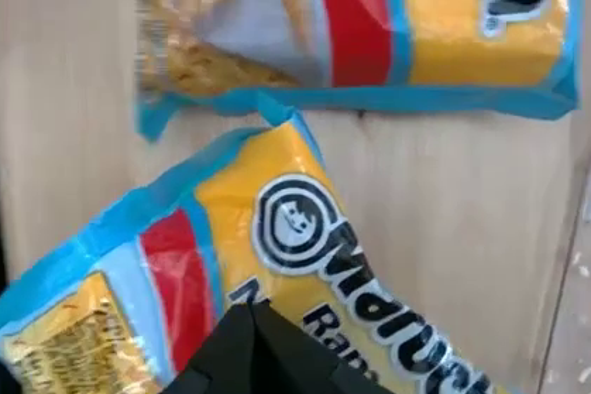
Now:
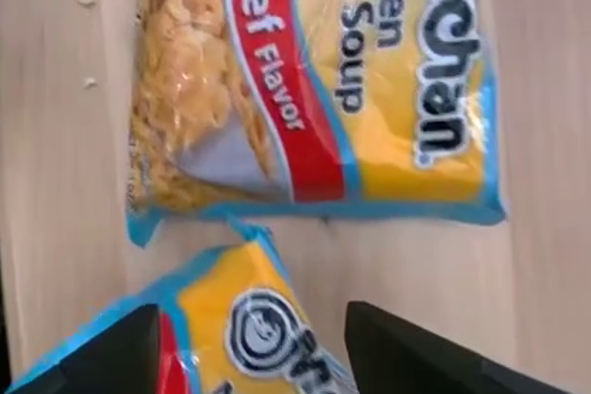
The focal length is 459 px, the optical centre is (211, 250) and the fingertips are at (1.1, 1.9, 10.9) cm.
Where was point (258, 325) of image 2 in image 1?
[291, 216]
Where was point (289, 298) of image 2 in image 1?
[328, 187]
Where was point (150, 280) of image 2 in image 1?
[163, 171]
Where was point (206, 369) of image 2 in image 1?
[229, 265]
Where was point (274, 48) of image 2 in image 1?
out of view
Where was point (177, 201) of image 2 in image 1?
[193, 82]
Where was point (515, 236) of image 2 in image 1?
[573, 137]
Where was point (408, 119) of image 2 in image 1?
out of view
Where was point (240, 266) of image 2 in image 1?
[271, 150]
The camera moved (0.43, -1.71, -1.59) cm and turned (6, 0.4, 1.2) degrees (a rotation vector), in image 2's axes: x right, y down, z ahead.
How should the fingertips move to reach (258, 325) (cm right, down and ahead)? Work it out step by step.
Same point in image 1: (291, 216)
Lens distortion: small
With the camera's turn undone = (291, 216) rotated by (-6, -0.4, -1.2) degrees = (287, 263)
Parallax in y = 263 − 325 = -62 px
Pixels from centre = 263 − 250 = 13 px
Depth = (focal length × move down − pixels from centre × move ahead) ÷ parallax = (459 × (-1.71) − 13 × (-1.59)) ÷ (-62) = (-784.89 − (-20.67)) ÷ (-62) = -764.22 ÷ (-62) = 12.3 cm
Right of the camera = (x − centre x) × depth ÷ focal length = (258 − 211) × 12.3 ÷ 459 = 1.3 cm
Down from the camera = (y − centre y) × depth ÷ focal length = (325 − 250) × 12.3 ÷ 459 = 2.0 cm
From the fingertips = (right, down, depth) − fingertips = (1.3, 2.0, 12.3) − (1.1, 1.9, 10.9) = (0.2, 0.1, 1.4) cm
Between the fingers? maybe
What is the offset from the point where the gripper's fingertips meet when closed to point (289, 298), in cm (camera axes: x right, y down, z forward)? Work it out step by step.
Same point in image 1: (328, 187)
Lens distortion: small
With the camera's turn undone = (328, 187) rotated by (-6, -0.4, -1.2) degrees = (323, 233)
Parallax in y = 233 − 298 = -65 px
Pixels from centre = 233 − 250 = -17 px
Depth = (focal length × move down − pixels from centre × move ahead) ÷ parallax = (459 × (-1.71) − (-17) × (-1.59)) ÷ (-65) = (-784.89 − 27.03) ÷ (-65) = -811.92 ÷ (-65) = 12.5 cm
Right of the camera = (x − centre x) × depth ÷ focal length = (289 − 211) × 12.5 ÷ 459 = 2.1 cm
Down from the camera = (y − centre y) × depth ÷ focal length = (298 − 250) × 12.5 ÷ 459 = 1.3 cm
From the fingertips = (right, down, depth) − fingertips = (2.1, 1.3, 12.5) − (1.1, 1.9, 10.9) = (1.0, -0.6, 1.6) cm
Between the fingers? no
